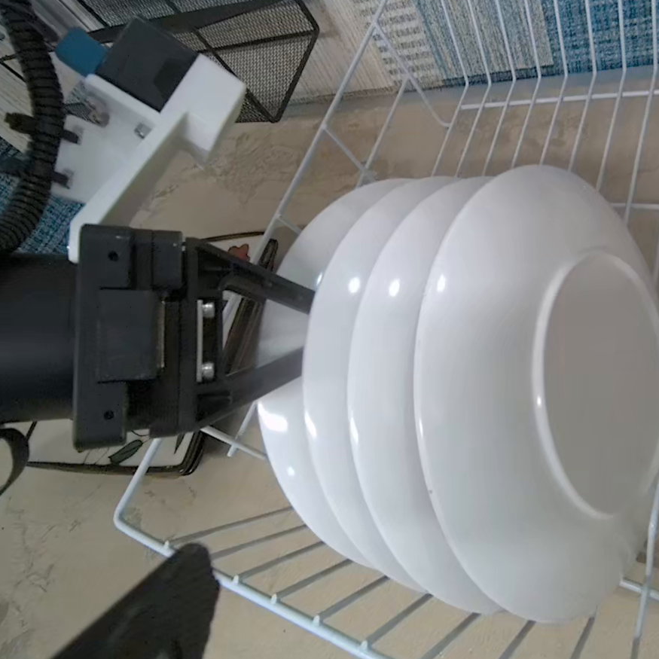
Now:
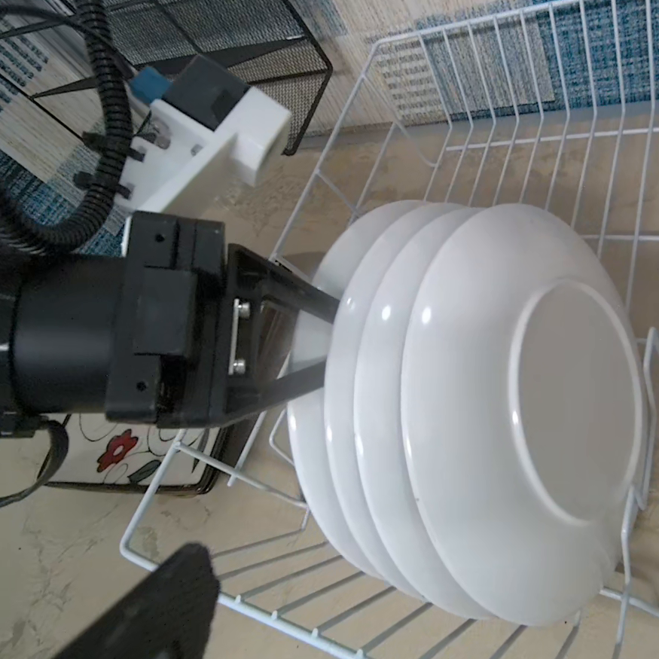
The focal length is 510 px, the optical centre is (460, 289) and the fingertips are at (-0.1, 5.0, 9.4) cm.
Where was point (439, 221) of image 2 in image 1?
[442, 193]
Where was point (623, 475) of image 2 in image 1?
[650, 465]
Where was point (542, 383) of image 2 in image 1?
[568, 365]
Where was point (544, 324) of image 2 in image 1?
[572, 300]
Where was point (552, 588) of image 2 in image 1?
[571, 583]
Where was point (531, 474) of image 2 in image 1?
[554, 464]
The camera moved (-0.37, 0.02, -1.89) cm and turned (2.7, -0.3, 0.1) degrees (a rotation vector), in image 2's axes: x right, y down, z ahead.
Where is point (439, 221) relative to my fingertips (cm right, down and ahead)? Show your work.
In image 1: (442, 193)
Lens distortion: small
With the camera's turn undone = (442, 193) rotated by (-2.7, 0.3, -0.1) degrees = (445, 218)
Parallax in x = 445 - 439 = 6 px, too small to triangulate
Depth ≈ 25.1 cm
Right of the camera ≈ -1.0 cm
Down from the camera ≈ -3.1 cm
From the fingertips = (right, down, depth) - fingertips = (-1.0, -3.1, 25.1) - (-0.1, 5.0, 9.4) = (-0.9, -8.1, 15.7) cm
Is that point where the fingertips would close? no
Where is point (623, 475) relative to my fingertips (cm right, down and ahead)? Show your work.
In image 1: (650, 465)
Lens distortion: small, but non-square pixels can throw off triangulation
Depth ≈ 26.7 cm
Right of the camera ≈ 8.6 cm
Down from the camera ≈ 9.1 cm
From the fingertips = (right, down, depth) - fingertips = (8.6, 9.1, 26.7) - (-0.1, 5.0, 9.4) = (8.7, 4.1, 17.3) cm
Is that point where the fingertips would close? no
